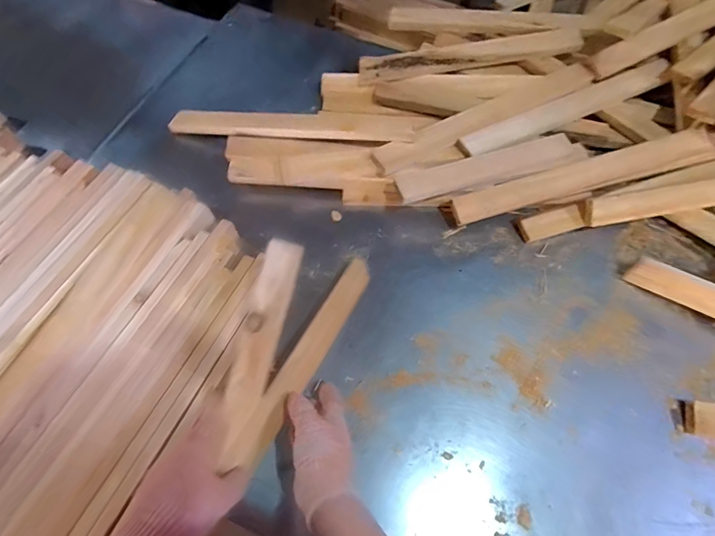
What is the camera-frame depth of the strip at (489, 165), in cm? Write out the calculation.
Edges: (398, 191), (579, 146)
Physical size across the view ≈ 34.6 cm
Size in the image = √((579 - 398)² + (191 - 146)²) = 187 px
Focal length ≈ 390 px
Depth = focal length · physical size / size in the image = 390 · 34.6 / 187 = 72.2 cm
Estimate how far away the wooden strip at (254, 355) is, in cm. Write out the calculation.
Edges: (285, 241), (220, 472)
Physical size across the view ≈ 29.7 cm
Size in the image = √((285 - 220)² + (472 - 241)²) = 240 px
Depth = focal length · physical size / size in the image = 390 · 29.7 / 240 = 48.3 cm
